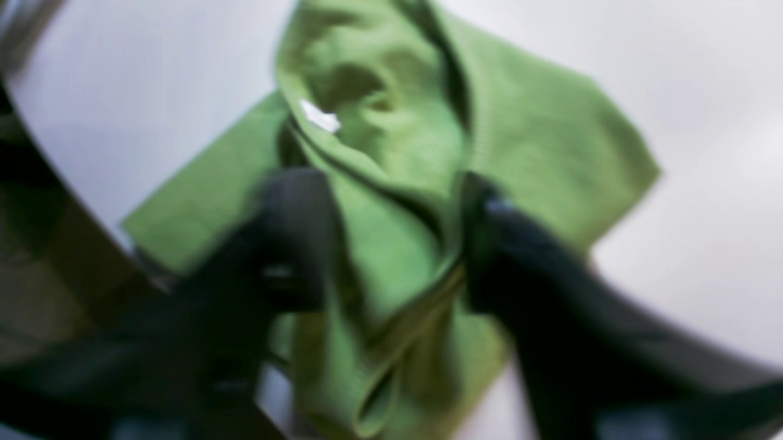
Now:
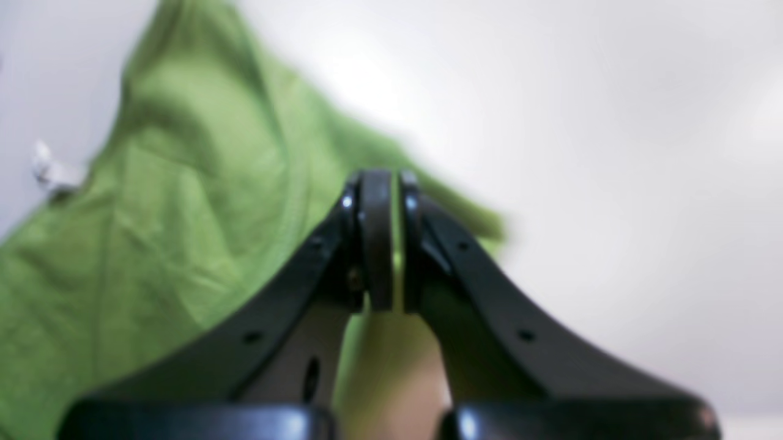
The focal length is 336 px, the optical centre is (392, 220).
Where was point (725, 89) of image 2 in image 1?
out of view
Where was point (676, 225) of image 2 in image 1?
[754, 232]
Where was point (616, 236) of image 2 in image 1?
[707, 232]
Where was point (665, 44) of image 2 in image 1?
out of view
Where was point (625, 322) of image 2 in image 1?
[696, 301]
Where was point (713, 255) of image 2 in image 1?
[774, 262]
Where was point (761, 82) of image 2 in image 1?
out of view
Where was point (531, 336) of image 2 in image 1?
on the gripper
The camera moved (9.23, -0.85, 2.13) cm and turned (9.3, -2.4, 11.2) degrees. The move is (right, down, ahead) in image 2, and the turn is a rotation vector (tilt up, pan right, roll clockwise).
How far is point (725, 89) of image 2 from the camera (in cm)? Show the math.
Match in image 1: out of view, so can't triangulate
Depth: about 21.7 cm
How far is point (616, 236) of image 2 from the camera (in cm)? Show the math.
Match in image 1: (707, 232)
Lens distortion: small
With the camera's turn undone = (707, 232) rotated by (-9.3, 2.4, -11.2) degrees = (737, 222)
Disparity in x = 737 - 616 = 121 px
Pixels from centre = 737 - 392 = 345 px
Depth = (focal length * move right - pixels from centre * move ahead) / disparity = (336 * 9.23 - 345 * 2.13) / 121 = (3101.28 - 734.85) / 121 = 2366.43 / 121 = 19.6 cm
